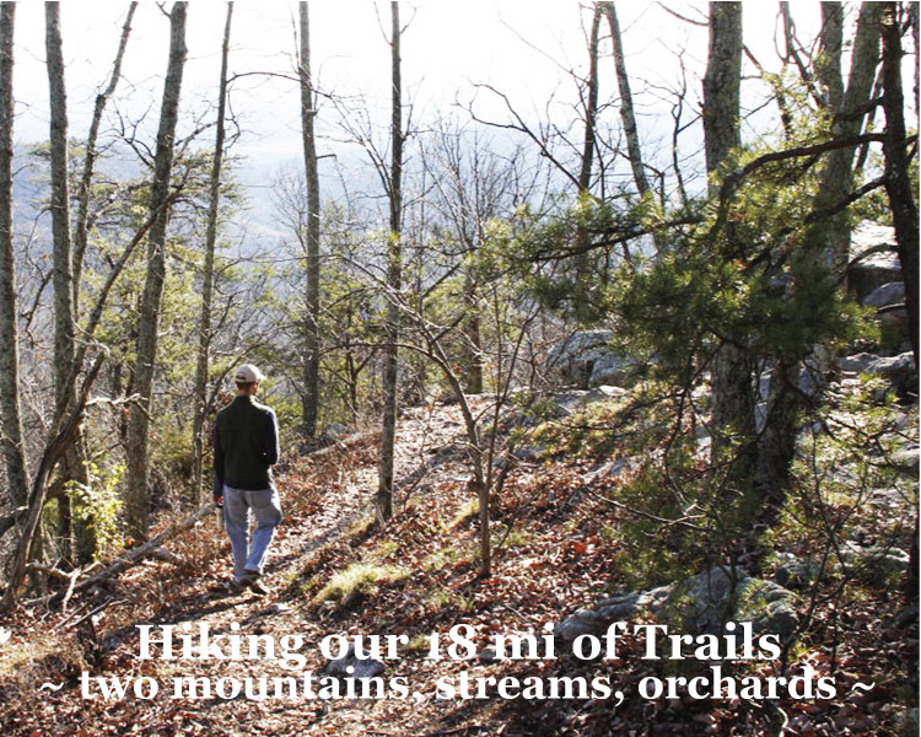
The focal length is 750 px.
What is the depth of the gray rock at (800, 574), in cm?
501.2
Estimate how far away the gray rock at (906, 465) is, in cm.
347.1
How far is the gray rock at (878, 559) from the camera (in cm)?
378.7
